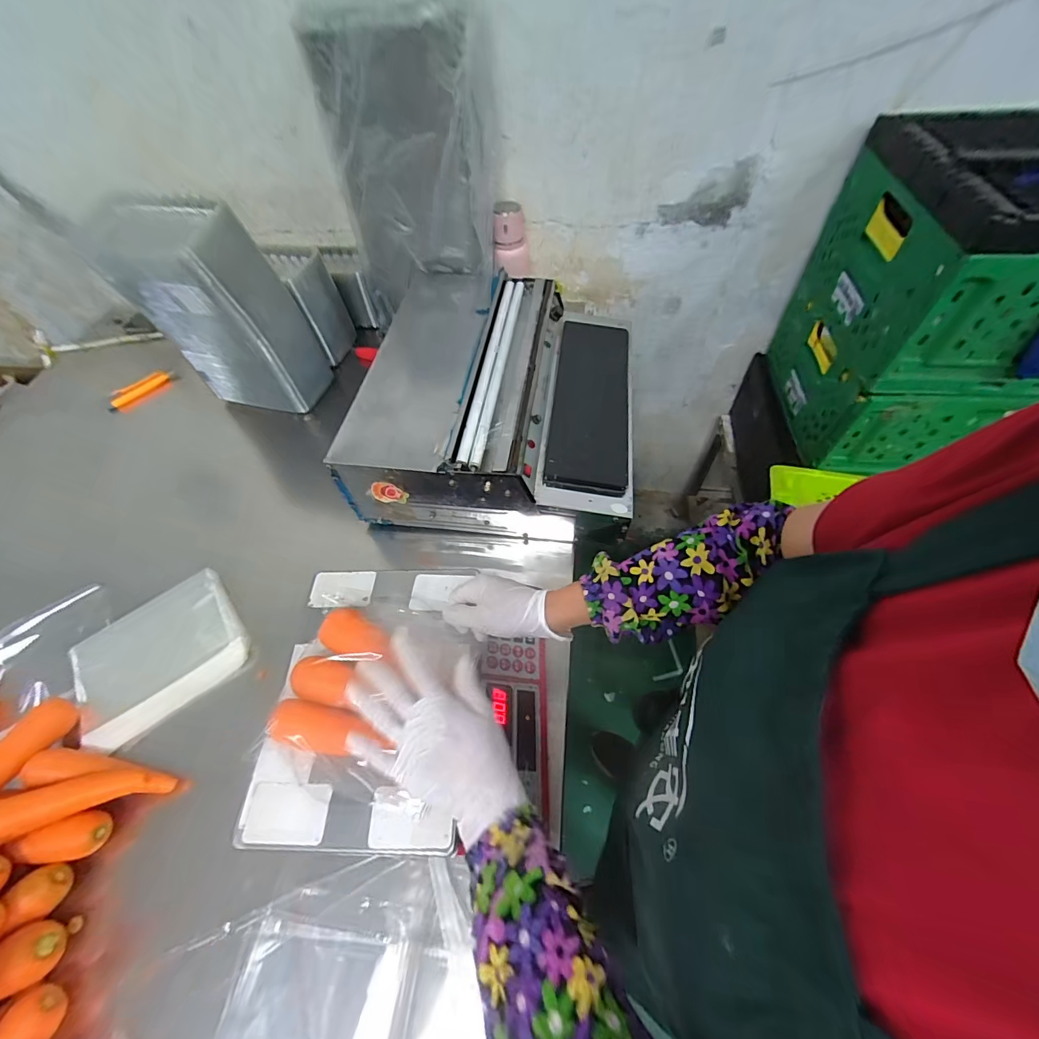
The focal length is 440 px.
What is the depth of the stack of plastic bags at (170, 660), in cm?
65.6
